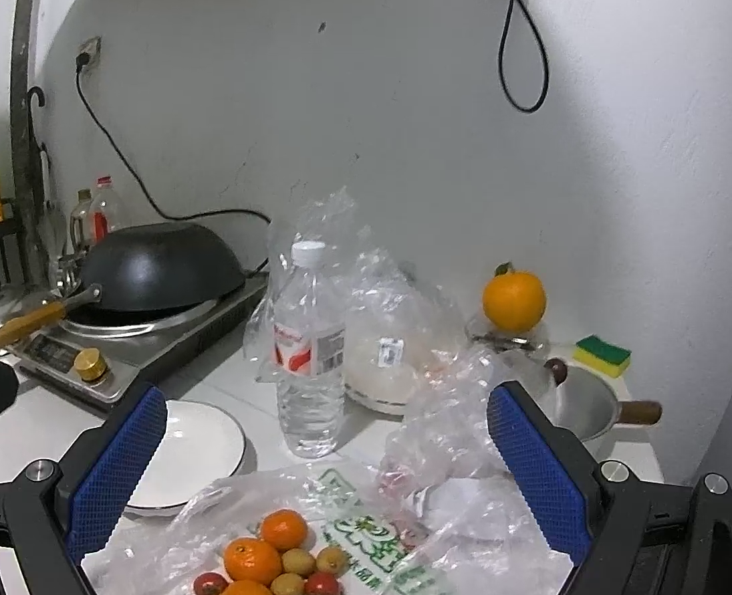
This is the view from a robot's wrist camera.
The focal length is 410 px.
> Which is farther from the spot the photo was taken from, pixel column 339, row 9 or pixel column 592, row 394?
Pixel column 339, row 9.
> Looking at this photo, what's the depth of pixel column 662, row 170?
About 20.3 inches.
> is pixel column 71, row 333 behind pixel column 69, row 91 depth-wise
(yes/no)
No.
> Which has the lower depth value, pixel column 531, row 18 or pixel column 124, row 413?
Pixel column 124, row 413.
> Between pixel column 124, row 413 and pixel column 71, row 333, what's the distance?
About 20.9 inches.
